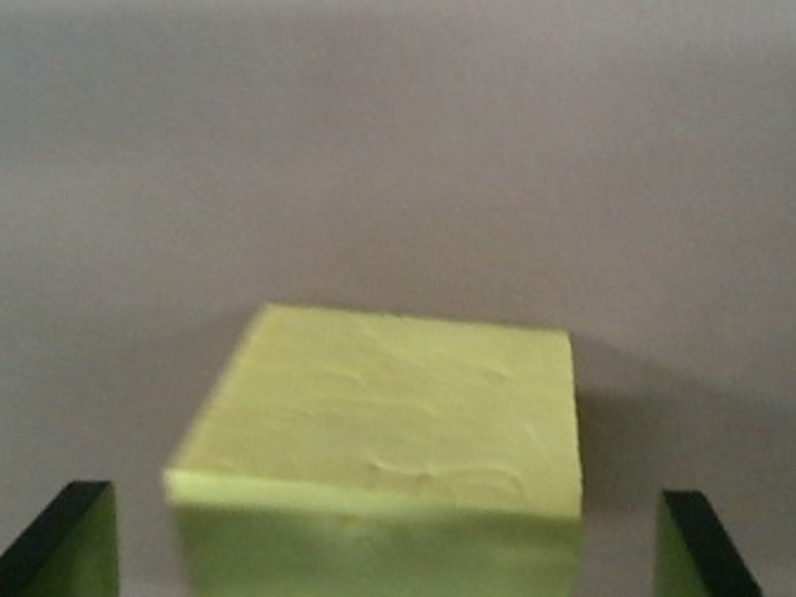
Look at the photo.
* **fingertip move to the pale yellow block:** Left by 0.000 m, up by 0.020 m, back by 0.026 m.
